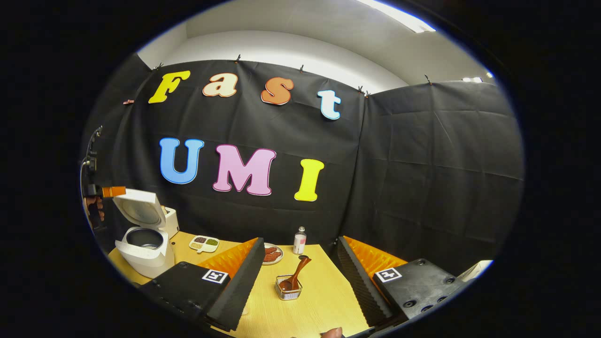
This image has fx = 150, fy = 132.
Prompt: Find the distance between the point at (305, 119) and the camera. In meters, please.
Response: 0.924

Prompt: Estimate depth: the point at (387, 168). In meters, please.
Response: 0.826

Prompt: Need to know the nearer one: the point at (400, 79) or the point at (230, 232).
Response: point at (230, 232)

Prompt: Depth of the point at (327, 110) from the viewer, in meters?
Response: 0.963

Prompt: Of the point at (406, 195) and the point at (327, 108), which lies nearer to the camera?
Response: point at (406, 195)

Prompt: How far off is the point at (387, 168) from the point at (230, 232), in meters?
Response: 1.090

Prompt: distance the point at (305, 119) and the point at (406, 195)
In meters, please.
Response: 0.812

